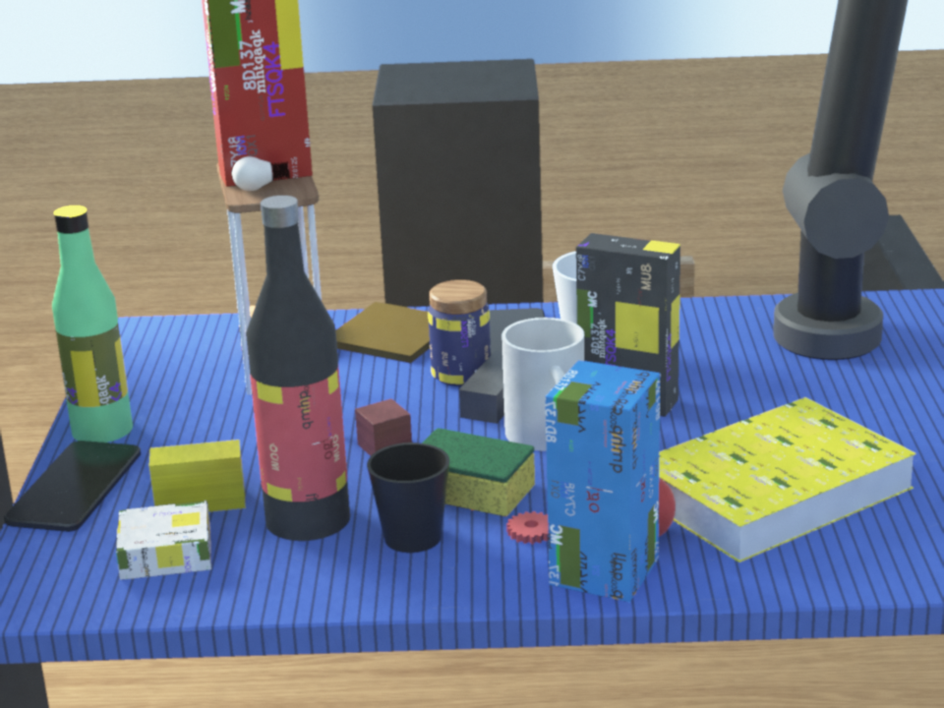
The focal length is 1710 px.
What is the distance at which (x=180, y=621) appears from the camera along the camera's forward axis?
4.553 feet

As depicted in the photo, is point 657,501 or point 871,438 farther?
point 871,438

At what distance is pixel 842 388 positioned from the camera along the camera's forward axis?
5.645 ft

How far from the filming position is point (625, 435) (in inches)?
52.12

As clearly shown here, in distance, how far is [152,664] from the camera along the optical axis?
2843 mm

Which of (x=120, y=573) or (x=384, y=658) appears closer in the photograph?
(x=120, y=573)

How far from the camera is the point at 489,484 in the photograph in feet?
4.951

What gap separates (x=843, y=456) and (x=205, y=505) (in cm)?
56.6

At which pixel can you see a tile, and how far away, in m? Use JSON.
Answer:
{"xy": [386, 332], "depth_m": 1.865}

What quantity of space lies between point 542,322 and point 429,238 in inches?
58.08

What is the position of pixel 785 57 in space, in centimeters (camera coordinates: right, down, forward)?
(110.2, -104.3, 601.1)

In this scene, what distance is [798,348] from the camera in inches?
70.35

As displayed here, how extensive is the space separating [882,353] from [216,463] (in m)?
0.716

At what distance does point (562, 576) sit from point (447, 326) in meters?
0.396

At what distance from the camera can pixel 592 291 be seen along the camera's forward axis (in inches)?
65.22

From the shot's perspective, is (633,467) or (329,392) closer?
(633,467)

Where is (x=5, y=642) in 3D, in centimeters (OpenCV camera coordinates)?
(-37.8, 23.4, 138.5)

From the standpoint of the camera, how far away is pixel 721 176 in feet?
16.119
